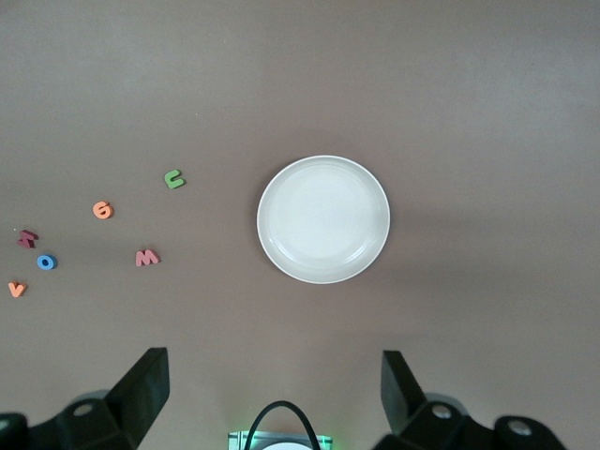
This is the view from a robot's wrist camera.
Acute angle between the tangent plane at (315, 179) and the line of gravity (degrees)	85
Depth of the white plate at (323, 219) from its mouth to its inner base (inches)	0.8
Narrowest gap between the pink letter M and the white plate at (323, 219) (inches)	6.5
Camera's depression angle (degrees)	74
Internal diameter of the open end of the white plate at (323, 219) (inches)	7.4
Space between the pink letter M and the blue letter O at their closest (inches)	4.9
